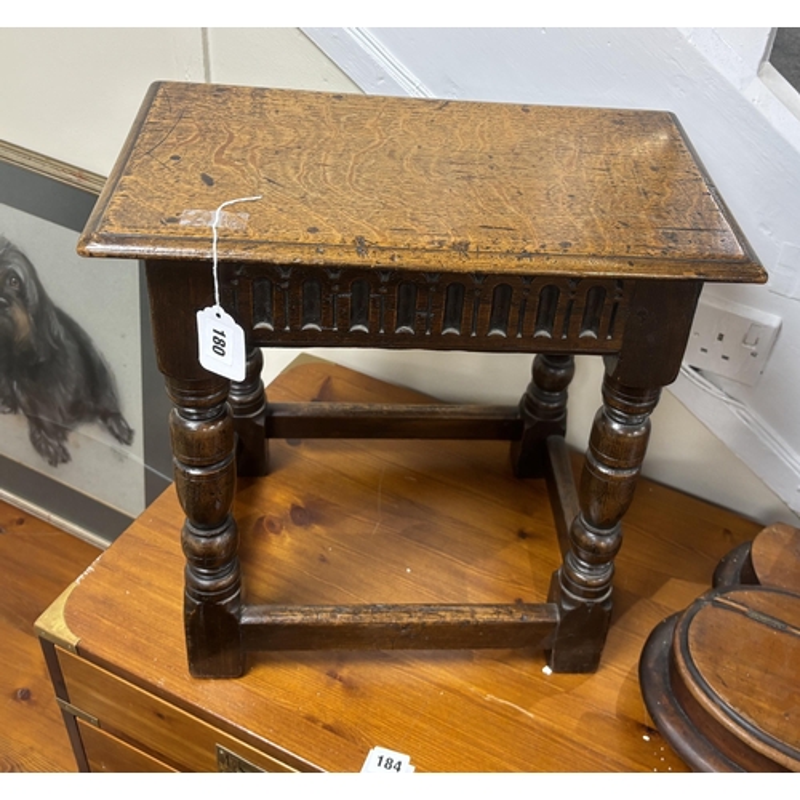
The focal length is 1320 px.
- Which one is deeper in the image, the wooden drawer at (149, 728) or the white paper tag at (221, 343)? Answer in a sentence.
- Comparing how far the white paper tag at (221, 343) and the wooden drawer at (149, 728) are from the camera, the farther is the wooden drawer.
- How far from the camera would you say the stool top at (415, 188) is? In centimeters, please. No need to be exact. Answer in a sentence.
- From the lens, the stool top at (415, 188) is about 88 cm away.
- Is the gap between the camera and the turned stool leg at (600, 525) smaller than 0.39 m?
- no
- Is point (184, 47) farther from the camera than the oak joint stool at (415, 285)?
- yes
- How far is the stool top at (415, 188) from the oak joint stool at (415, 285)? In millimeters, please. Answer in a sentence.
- The distance separating the stool top at (415, 188) and the oak joint stool at (415, 285) is roughly 72 mm.
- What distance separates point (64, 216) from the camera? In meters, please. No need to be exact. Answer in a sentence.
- Along the camera's viewing axis, point (64, 216) is 1.41 m out.
